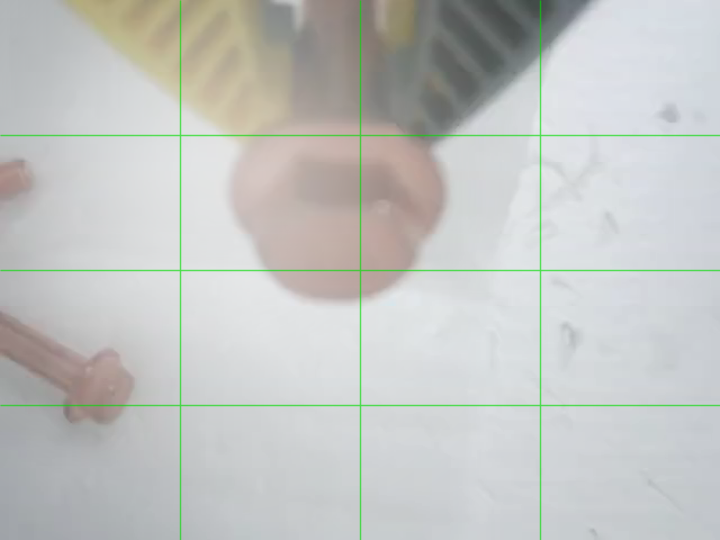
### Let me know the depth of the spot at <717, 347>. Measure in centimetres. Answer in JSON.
{"answer_cm": 27.0}

